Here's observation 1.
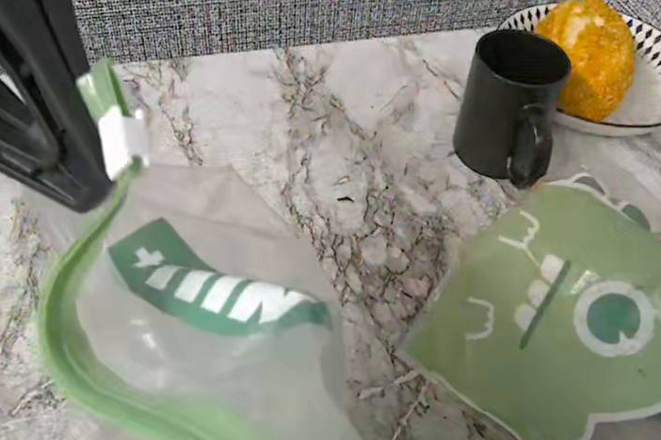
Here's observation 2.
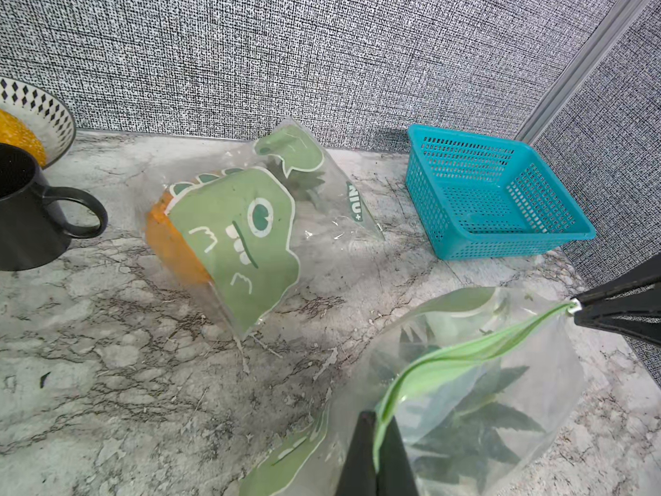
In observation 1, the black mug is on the right.
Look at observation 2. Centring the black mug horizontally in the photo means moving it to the right.
